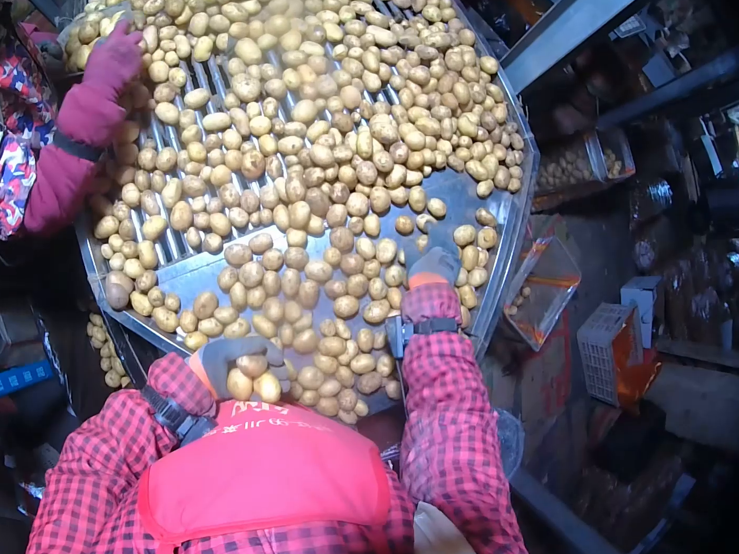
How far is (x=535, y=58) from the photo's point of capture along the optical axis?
0.561 metres

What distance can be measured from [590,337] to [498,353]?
2.052ft

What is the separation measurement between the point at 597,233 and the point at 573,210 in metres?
0.233

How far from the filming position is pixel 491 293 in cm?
66.3

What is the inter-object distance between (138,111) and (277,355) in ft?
1.856

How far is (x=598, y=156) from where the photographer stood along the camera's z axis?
928 millimetres

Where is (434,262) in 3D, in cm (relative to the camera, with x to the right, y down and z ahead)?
(11.0, -2.4, 53.9)

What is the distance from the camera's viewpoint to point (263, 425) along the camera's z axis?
31.0 centimetres

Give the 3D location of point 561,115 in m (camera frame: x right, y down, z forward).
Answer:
(1.278, -0.971, 1.612)

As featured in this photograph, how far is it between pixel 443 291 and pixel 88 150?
1.925 feet

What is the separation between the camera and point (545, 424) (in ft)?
5.010

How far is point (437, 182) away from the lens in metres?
0.658

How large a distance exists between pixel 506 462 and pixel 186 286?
1.433m

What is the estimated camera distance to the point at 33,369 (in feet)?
1.826

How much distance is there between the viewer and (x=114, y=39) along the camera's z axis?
0.266 metres

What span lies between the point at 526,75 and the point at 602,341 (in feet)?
4.792

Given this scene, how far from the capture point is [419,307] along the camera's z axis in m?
0.507

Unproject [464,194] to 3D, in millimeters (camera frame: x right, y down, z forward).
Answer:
(215, -177, 687)
